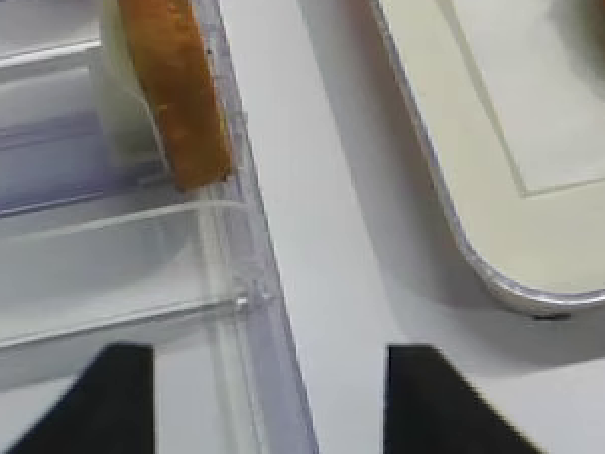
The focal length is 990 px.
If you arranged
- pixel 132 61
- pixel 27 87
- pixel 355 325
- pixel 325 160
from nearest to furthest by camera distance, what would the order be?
pixel 132 61 → pixel 355 325 → pixel 325 160 → pixel 27 87

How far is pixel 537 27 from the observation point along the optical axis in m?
0.365

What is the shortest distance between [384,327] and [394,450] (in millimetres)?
197

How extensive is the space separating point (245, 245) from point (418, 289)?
0.058 m

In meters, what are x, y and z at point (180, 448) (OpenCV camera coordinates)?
(-0.036, 0.065, 0.291)

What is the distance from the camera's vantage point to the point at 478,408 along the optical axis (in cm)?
9.9

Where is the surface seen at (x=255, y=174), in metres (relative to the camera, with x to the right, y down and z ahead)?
(-0.016, -0.018, 0.340)

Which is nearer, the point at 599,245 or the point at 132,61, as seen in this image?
the point at 132,61

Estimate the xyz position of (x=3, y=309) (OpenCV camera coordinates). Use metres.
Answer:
(-0.097, 0.027, 0.317)

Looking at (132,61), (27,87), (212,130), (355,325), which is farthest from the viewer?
(27,87)

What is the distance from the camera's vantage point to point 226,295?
12.43 inches

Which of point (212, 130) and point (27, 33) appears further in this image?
point (27, 33)

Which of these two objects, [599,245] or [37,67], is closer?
[599,245]

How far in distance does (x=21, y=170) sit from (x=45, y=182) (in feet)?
0.036

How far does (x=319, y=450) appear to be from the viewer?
289 millimetres

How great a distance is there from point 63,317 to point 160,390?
0.042m

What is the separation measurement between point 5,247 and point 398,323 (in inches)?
5.25

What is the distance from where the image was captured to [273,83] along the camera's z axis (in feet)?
1.184

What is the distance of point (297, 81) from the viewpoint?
36.1cm

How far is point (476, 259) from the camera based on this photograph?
299 mm

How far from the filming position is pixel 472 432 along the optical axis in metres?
0.096

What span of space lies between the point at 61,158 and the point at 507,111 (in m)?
0.158

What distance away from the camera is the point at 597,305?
11.76 inches
